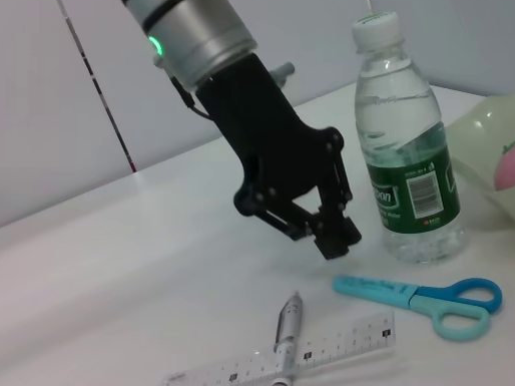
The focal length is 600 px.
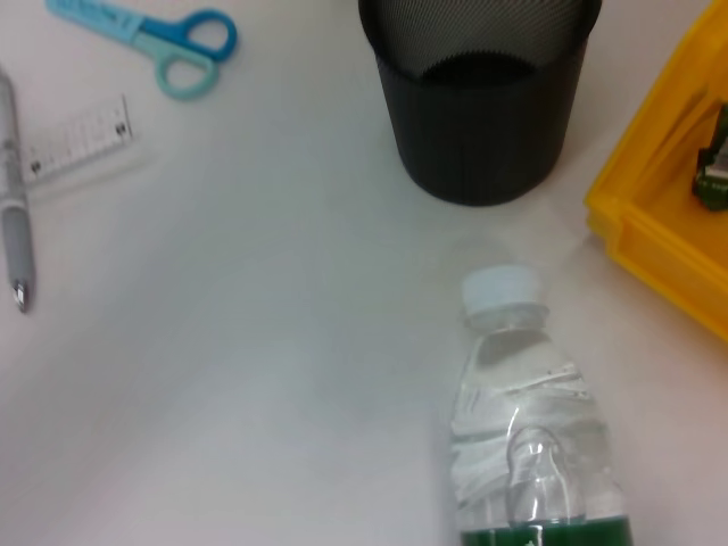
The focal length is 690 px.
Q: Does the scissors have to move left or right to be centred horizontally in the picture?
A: right
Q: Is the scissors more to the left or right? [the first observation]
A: right
